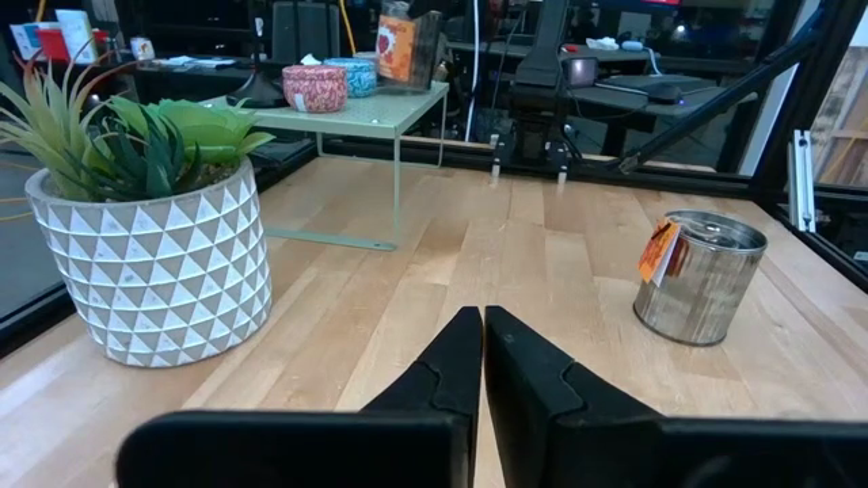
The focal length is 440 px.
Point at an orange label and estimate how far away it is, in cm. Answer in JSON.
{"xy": [396, 34], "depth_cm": 51.8}
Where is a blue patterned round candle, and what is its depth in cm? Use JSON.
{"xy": [360, 67], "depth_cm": 51.2}
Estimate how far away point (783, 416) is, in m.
0.289
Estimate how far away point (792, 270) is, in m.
0.477
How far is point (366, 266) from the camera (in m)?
0.438
